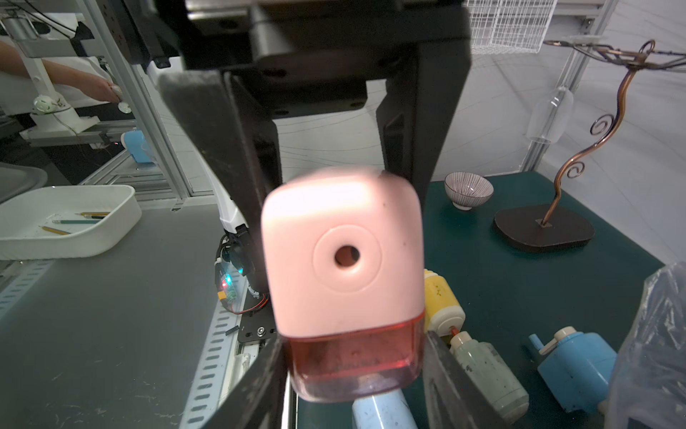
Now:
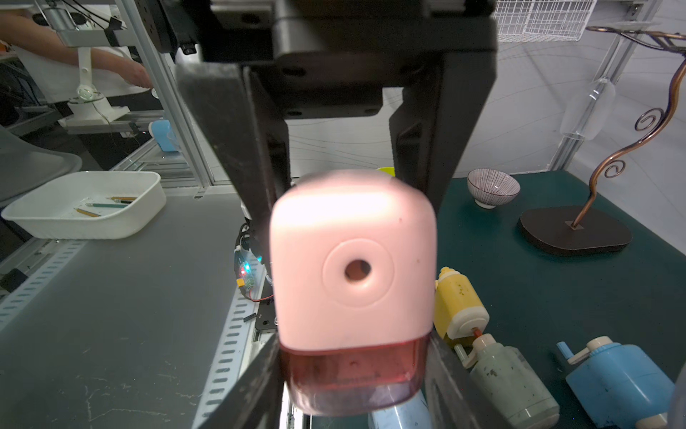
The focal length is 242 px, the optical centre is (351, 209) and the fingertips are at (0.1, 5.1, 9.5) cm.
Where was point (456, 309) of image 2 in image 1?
[434, 310]
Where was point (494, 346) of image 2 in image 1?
[470, 343]
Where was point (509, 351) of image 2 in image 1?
[483, 347]
